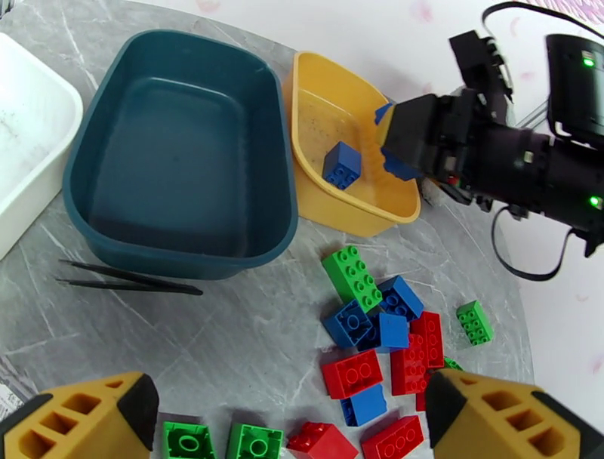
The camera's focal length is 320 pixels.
(1) Kindly provide the distance between the dark teal tray at (x=180, y=159) and the surface at (x=144, y=284). Report lengths in inches. No need to be exact. Just the number.
Solution: 5
(2) Kindly provide the distance between the surface at (x=224, y=156) and the surface at (x=153, y=36). Report lengths in inches. No need to be exact. Just the number.
Solution: 6
(3) Kindly provide the distance between the surface at (x=97, y=203) and the surface at (x=107, y=244). Report lengths in inches. No need to be exact. Just the number.
Solution: 3
(4) Kindly provide the distance between the surface at (x=476, y=67) and the surface at (x=303, y=448). Report lengths in inches. No need to be exact. Just the number.
Solution: 13
